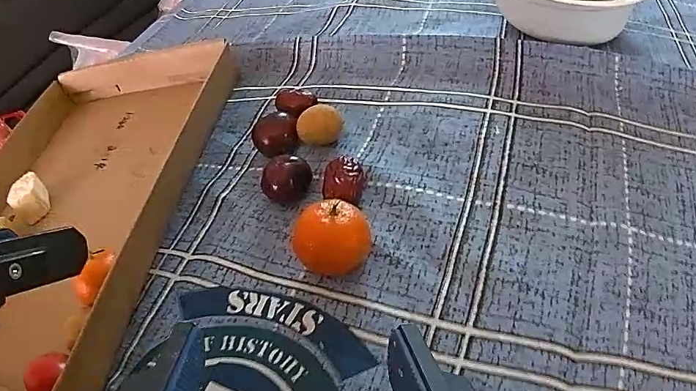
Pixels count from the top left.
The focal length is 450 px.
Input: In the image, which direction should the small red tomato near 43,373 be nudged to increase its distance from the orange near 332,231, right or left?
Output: left
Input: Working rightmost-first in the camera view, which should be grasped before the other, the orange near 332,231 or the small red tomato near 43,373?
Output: the orange
